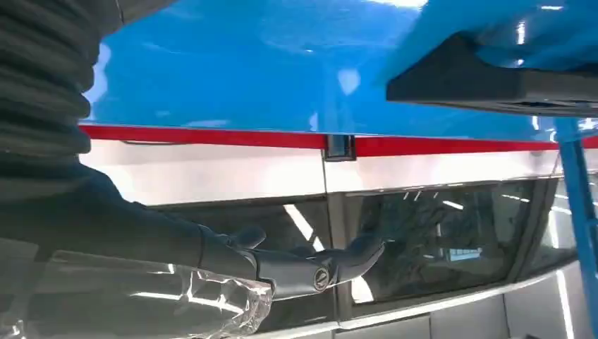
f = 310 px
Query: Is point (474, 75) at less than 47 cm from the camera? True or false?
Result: True.
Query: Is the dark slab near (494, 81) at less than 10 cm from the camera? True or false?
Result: False.
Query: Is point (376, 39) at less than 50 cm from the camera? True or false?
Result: True.
